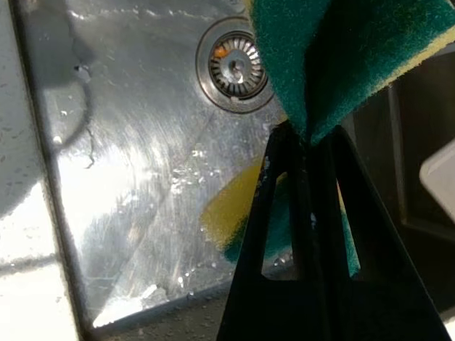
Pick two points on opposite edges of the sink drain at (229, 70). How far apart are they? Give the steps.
True size ≈ 10.6 cm
Edge pixels: (214, 24), (244, 112)
Size in pixels = √((244 − 214)² + (112 − 24)²) = 93 px
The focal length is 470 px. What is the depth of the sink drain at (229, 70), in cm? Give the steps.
Distance = focal length × true size ÷ size in pixels = 470 × 10.6 ÷ 93 = 53.6 cm
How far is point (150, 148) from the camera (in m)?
0.508
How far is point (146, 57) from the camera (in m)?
0.500
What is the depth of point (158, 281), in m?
0.517
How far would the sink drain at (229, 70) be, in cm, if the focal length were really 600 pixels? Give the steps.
Distance = focal length × true size ÷ size in pixels = 600 × 10.6 ÷ 93 = 68.4 cm
